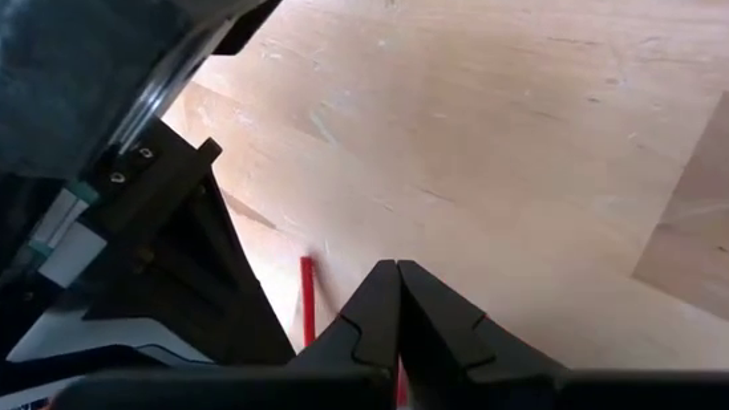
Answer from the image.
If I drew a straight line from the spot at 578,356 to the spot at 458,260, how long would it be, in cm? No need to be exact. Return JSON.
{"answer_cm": 4}
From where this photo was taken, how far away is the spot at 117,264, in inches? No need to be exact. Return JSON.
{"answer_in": 4}
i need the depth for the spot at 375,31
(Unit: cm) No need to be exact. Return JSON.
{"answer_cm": 14}
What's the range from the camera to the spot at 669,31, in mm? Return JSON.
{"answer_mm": 90}
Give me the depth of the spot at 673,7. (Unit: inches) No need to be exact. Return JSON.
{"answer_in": 4}
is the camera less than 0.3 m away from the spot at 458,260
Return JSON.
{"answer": true}
